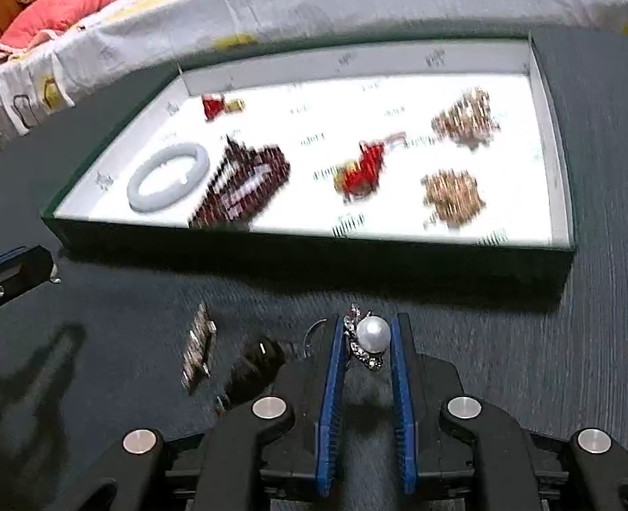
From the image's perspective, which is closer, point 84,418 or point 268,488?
point 268,488

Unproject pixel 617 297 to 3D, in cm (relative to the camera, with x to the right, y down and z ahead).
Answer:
(13.1, 2.1, 14.9)

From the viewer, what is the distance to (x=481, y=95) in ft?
0.782

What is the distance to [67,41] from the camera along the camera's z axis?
0.735 metres

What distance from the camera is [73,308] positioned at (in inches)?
9.44

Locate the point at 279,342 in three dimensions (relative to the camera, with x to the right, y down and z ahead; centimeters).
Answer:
(-1.6, 3.8, 18.1)

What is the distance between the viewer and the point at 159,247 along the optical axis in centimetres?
22.2

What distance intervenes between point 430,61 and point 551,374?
0.254 m

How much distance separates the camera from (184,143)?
12.45 inches

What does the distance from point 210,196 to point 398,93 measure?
159 mm

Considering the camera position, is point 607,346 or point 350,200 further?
point 350,200

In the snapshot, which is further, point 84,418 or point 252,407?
point 84,418

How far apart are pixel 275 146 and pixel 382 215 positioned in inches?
3.80

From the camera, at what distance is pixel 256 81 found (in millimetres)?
364

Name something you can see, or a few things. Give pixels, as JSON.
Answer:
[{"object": "pearl ring", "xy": [371, 333]}]

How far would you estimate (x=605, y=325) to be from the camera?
143 millimetres

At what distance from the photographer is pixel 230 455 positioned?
0.069 m

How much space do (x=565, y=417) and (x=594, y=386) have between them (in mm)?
18
